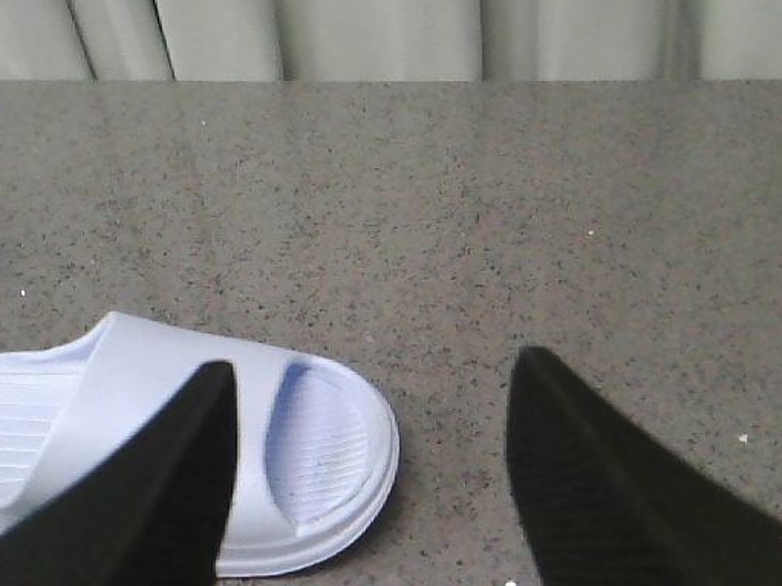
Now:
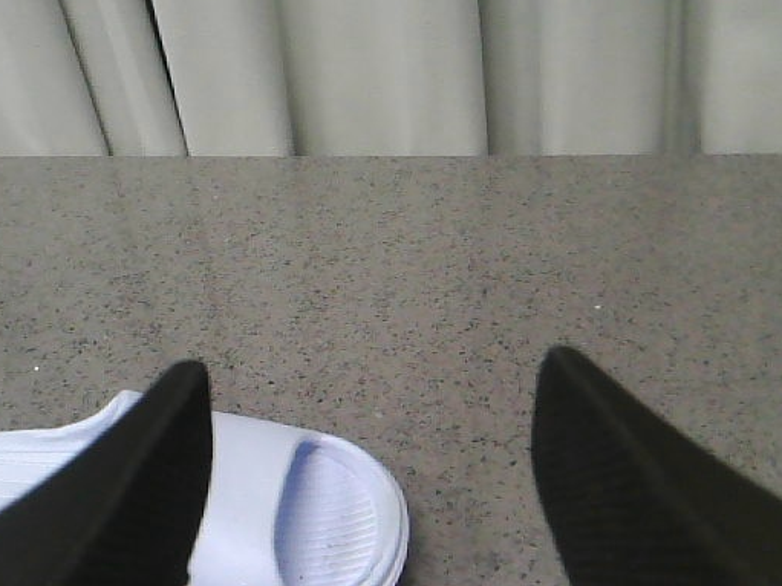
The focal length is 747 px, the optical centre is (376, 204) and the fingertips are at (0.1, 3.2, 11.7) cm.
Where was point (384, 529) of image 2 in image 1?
[374, 448]
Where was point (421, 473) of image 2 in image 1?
[412, 394]
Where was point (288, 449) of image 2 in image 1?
[278, 370]
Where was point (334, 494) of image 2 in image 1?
[325, 414]
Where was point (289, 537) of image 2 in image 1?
[280, 455]
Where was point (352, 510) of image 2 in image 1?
[343, 429]
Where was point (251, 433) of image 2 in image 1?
[242, 356]
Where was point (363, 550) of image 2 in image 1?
[353, 467]
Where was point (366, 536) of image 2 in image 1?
[356, 454]
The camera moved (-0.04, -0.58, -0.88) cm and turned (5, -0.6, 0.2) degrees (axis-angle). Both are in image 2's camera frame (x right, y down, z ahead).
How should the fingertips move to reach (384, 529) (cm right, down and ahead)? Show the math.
Match in image 1: (374, 448)
Lens distortion: small
Without the rotation = (374, 448) rotated by (-5, 0.6, -0.2) degrees = (383, 522)
Parallax in y = 522 − 529 = -7 px, too small to triangulate
Depth by eye ≈ 28.8 cm
Right of the camera = (x − centre x) × depth ÷ focal length = (384 − 376) × 28.8 ÷ 747 = 0.3 cm
Down from the camera = (y − centre y) × depth ÷ focal length = (529 − 204) × 28.8 ÷ 747 = 12.5 cm
From the fingertips = (right, down, depth) − fingertips = (0.3, 12.5, 28.8) − (0.1, 3.2, 11.7) = (0.2, 9.3, 17.1) cm
Between the fingers? no
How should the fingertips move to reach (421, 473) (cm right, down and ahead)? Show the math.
Match in image 1: (412, 394)
Lens distortion: small
Without the rotation = (412, 394) rotated by (-5, 0.6, -0.2) degrees = (422, 465)
Parallax in y = 465 − 473 = -8 px, too small to triangulate
Depth by eye ≈ 34.4 cm
Right of the camera = (x − centre x) × depth ÷ focal length = (421 − 376) × 34.4 ÷ 747 = 2.1 cm
Down from the camera = (y − centre y) × depth ÷ focal length = (473 − 204) × 34.4 ÷ 747 = 12.4 cm
From the fingertips = (right, down, depth) − fingertips = (2.1, 12.4, 34.4) − (0.1, 3.2, 11.7) = (2.0, 9.2, 22.7) cm
Between the fingers? no
